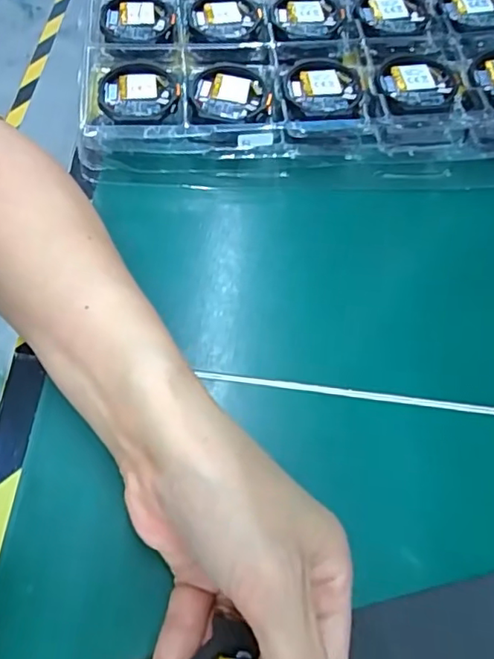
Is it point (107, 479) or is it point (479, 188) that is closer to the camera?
point (107, 479)

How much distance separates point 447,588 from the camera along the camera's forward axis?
27.0 cm

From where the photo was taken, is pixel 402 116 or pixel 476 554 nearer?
pixel 476 554

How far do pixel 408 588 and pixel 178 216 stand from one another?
229 millimetres

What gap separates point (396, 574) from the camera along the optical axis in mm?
270

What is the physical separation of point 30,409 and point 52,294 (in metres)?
0.07

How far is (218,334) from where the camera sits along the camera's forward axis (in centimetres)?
30.2

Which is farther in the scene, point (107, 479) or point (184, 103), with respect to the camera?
point (184, 103)

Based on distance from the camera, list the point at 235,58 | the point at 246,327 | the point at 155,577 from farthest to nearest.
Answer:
1. the point at 235,58
2. the point at 246,327
3. the point at 155,577

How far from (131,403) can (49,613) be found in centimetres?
10.7

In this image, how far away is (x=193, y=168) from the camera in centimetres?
32.2

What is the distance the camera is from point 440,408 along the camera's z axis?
29.9 centimetres

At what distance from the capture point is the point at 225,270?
1.027 ft

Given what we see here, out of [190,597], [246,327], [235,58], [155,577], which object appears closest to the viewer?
[190,597]

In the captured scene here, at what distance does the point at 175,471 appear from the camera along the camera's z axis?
20.1cm

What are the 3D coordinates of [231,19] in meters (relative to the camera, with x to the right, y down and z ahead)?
(-0.011, -0.211, 0.359)

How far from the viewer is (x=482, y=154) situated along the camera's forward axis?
34.0 centimetres

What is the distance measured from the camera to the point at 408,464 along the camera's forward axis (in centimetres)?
28.6

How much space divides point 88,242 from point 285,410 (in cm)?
12.6

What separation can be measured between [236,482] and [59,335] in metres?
0.10

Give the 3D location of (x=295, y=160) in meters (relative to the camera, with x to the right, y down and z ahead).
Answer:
(0.028, -0.100, 0.324)

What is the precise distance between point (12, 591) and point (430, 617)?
0.575 ft

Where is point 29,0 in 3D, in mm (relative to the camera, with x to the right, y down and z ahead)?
(-647, -975, 1502)
